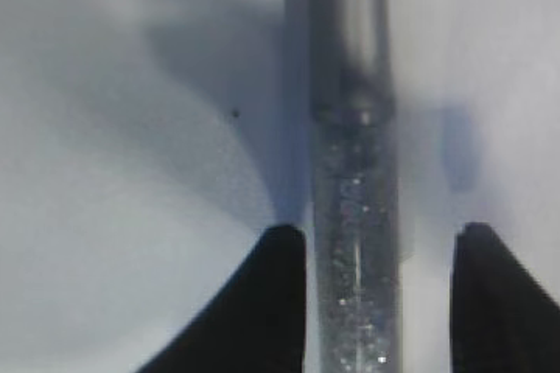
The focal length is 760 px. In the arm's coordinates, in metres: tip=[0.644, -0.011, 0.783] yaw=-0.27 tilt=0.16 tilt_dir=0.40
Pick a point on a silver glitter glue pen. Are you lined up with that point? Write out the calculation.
Silver glitter glue pen: pixel (353, 149)
Going straight down, the gripper lands at: (373, 253)
Offset right in the image ≈ -0.004 m
Offset up in the image ≈ 0.019 m
Image right, in the arm's axes = (cos(yaw), sin(yaw)) = (cos(-0.27), sin(-0.27)) = (0.964, -0.267)
Image up, in the arm's axes = (-sin(yaw), cos(yaw)) = (0.267, 0.964)
Move = offset right × image right + offset up × image up = -0.004 × (0.964, -0.267) + 0.019 × (0.267, 0.964) = (0.001, 0.019) m
Goal = tip + move = (0.644, -0.011) + (0.001, 0.019) = (0.645, 0.008) m
Distance to move = √(0.001² + 0.019²) = 0.019 m
Lined up (within 0.02 m)? 0.019 < 0.02, so yes
